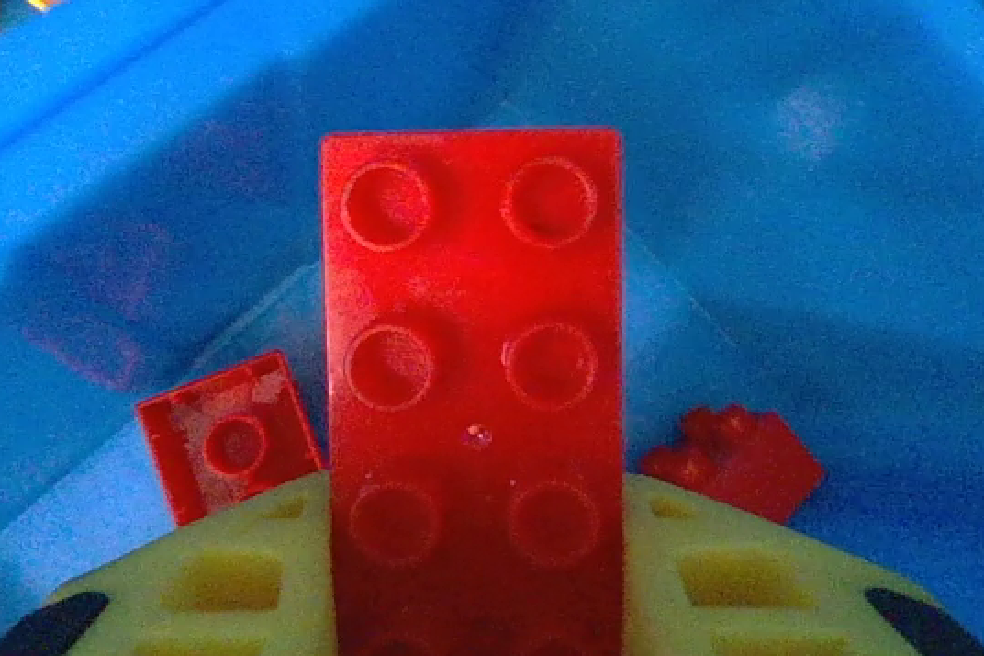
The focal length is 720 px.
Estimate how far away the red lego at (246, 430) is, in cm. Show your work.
True size ≈ 3.2 cm
Edge pixels: (156, 465), (302, 409)
Size in pixels = √((302 - 156)² + (465 - 409)²) = 156 px
Depth = focal length · true size / size in pixels = 720 · 3.2 / 156 = 14.8 cm
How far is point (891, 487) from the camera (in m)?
0.153
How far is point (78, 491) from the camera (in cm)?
16.4
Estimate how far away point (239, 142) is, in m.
0.094
